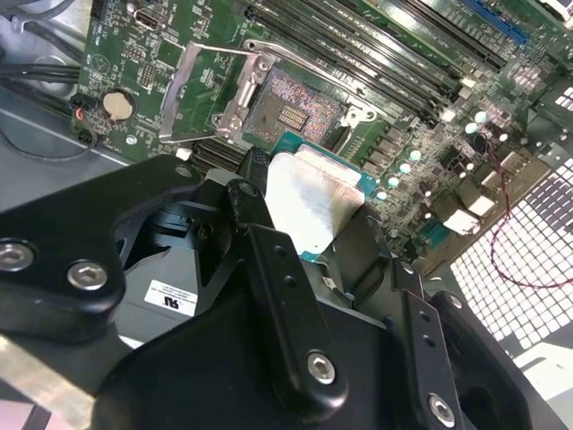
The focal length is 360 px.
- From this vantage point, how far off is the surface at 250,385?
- 6.1 centimetres
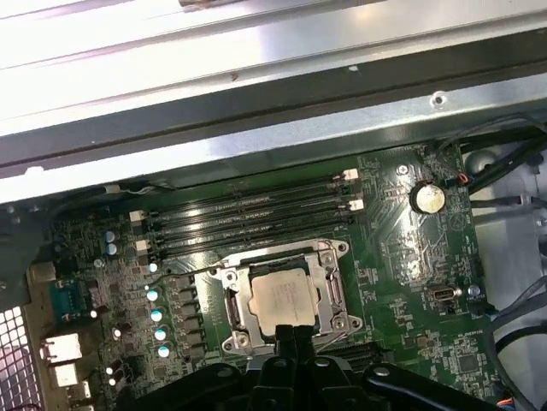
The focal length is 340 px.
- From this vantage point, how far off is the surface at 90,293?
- 24.9 centimetres
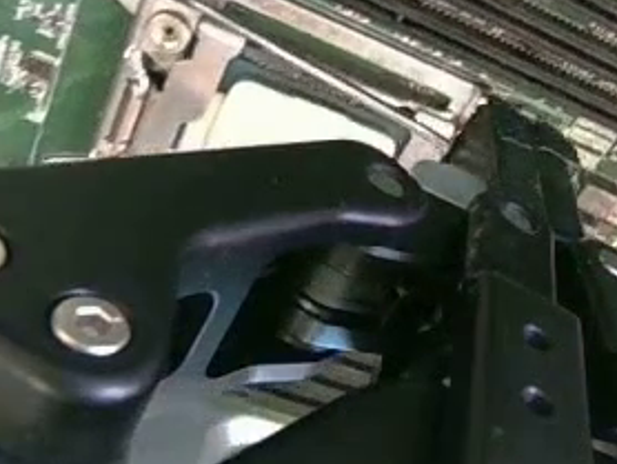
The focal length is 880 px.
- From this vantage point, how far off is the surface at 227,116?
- 19.5 centimetres
